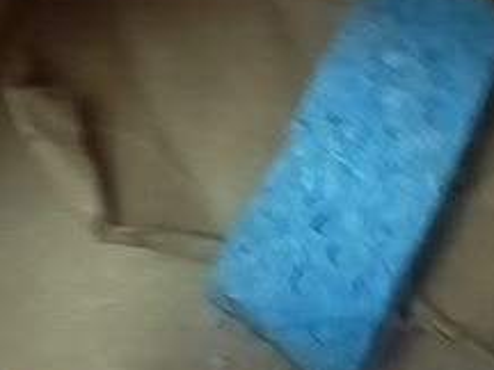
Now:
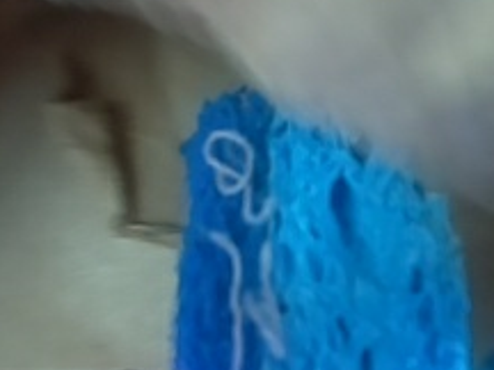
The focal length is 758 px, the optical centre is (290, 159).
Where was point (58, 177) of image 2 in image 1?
[29, 203]
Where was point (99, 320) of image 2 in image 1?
[90, 365]
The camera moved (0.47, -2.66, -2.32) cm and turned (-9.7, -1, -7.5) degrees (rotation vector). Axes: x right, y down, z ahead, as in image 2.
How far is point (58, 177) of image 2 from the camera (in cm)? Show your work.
In image 1: (29, 203)
Lens distortion: small
With the camera's turn undone = (29, 203) rotated by (9.7, 1, 7.5) degrees = (47, 41)
Parallax in y = 41 - 177 = -136 px
Pixels from centre = 41 - 159 = -118 px
Depth = (focal length × move down - pixels from centre × move ahead) / parallax = (758 × (-2.66) - (-118) × (-2.32)) / (-136) = (-2016.28 - 273.76) / (-136) = -2290.04 / (-136) = 16.8 cm
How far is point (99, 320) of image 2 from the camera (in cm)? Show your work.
In image 1: (90, 365)
Lens distortion: small
With the camera's turn undone = (90, 365) rotated by (9.7, 1, 7.5) degrees = (93, 206)
Parallax in y = 206 - 320 = -114 px
Pixels from centre = 206 - 159 = 47 px
Depth = (focal length × move down - pixels from centre × move ahead) / parallax = (758 × (-2.66) - 47 × (-2.32)) / (-114) = (-2016.28 - (-109.04)) / (-114) = -1907.24 / (-114) = 16.7 cm
